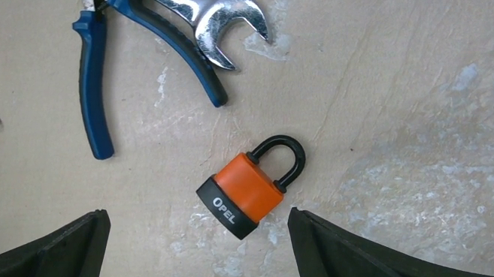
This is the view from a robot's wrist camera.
Tell me how wide the padlock seen at (240, 195) is. Give it in cm. No need to be exact. Just the number. 4
What's the span of the padlock seen at (240, 195) along its longest direction, in cm? No need to be exact. Just the number. 7
How far from the wrench seen at (210, 11) is the padlock seen at (240, 195), in cm? No need to be exact. Just the number. 12
